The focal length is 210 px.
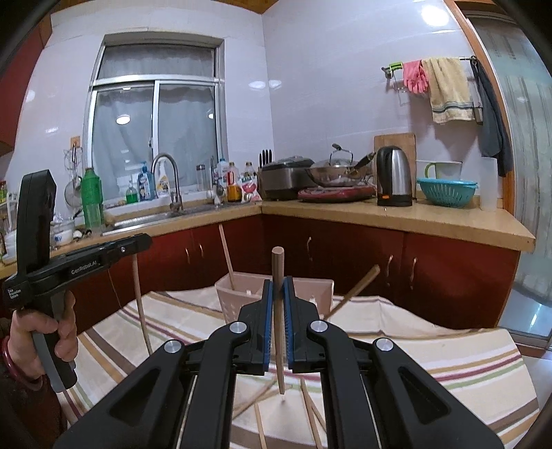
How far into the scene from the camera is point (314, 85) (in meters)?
1.26

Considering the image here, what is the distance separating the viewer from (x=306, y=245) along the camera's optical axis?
870 millimetres

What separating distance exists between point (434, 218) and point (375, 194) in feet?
1.79

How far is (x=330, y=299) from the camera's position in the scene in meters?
0.30

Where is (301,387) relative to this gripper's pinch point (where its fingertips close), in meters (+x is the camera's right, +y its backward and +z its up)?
(0.036, -0.134, -0.202)

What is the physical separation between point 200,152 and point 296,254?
1.19m

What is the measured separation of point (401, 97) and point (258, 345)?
128.3cm

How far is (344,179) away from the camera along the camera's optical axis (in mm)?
916

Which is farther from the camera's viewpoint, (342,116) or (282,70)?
(282,70)

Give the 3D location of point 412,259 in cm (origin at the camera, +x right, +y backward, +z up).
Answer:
(39.1, -52.1, -7.5)

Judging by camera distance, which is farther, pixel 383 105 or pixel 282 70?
pixel 282 70

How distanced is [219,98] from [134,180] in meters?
0.96

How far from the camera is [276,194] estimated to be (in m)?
1.16

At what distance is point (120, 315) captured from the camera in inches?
17.63

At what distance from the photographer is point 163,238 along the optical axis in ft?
2.55

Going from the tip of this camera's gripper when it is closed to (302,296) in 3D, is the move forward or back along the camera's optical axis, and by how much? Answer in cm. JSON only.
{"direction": "forward", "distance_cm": 20.6}

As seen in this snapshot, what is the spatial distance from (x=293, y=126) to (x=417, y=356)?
1.65m

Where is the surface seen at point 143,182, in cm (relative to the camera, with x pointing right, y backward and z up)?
(-85.9, -114.2, 32.6)

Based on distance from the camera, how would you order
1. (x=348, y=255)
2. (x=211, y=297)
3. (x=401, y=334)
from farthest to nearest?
(x=348, y=255) → (x=211, y=297) → (x=401, y=334)

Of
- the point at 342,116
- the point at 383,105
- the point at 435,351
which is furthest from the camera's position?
the point at 342,116

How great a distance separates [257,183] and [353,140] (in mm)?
669

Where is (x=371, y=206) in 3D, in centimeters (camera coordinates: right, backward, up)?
(35.6, -74.5, 10.2)

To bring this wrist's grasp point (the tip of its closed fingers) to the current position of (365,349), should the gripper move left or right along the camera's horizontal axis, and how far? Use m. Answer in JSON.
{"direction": "right", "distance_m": 0.032}

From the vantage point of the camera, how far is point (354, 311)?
1.510ft

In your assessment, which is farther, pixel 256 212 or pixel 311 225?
pixel 256 212

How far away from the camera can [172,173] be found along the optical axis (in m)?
1.32

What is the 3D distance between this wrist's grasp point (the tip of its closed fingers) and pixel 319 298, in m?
0.22
